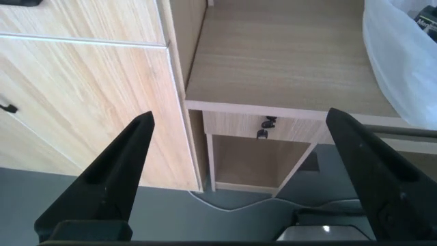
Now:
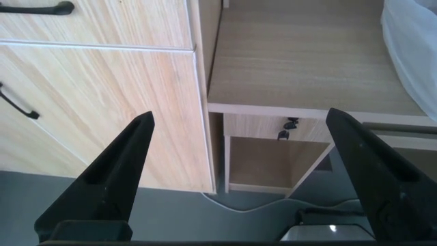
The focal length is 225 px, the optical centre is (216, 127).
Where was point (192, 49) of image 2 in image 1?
[165, 45]
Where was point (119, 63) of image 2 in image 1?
[93, 57]
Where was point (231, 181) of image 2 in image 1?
[217, 180]
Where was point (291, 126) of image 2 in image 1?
[268, 124]
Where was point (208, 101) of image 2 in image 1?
[186, 98]
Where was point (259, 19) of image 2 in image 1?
[243, 18]
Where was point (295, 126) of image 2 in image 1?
[273, 125]
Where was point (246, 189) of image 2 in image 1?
[233, 188]
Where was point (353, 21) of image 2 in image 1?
[336, 22]
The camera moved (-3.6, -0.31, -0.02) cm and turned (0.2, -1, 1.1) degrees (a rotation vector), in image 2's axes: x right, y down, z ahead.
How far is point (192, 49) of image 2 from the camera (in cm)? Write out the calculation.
Match in image 1: (165, 45)
Lens distortion: small
With the camera's turn undone = (165, 45) rotated by (-0.2, 1, -1.1) degrees = (168, 47)
Disparity in x = 168 − 192 = -24 px
Pixels from centre = 168 − 216 = -48 px
Depth = (focal length × move right − pixels from centre × move ahead) ÷ disparity = (225 × (-3.6) − (-48) × (-0.02)) ÷ (-24) = (-810 − 0.96) ÷ (-24) = -810.96 ÷ (-24) = 33.8 cm
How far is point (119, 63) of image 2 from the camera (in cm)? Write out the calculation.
Match in image 1: (93, 57)
Lens distortion: small
With the camera's turn undone = (93, 57) rotated by (-0.2, 1, -1.1) degrees = (97, 61)
Disparity in x = 97 − 119 = -22 px
Pixels from centre = 97 − 216 = -119 px
Depth = (focal length × move right − pixels from centre × move ahead) ÷ disparity = (225 × (-3.6) − (-119) × (-0.02)) ÷ (-22) = (-810 − 2.38) ÷ (-22) = -812.38 ÷ (-22) = 36.9 cm
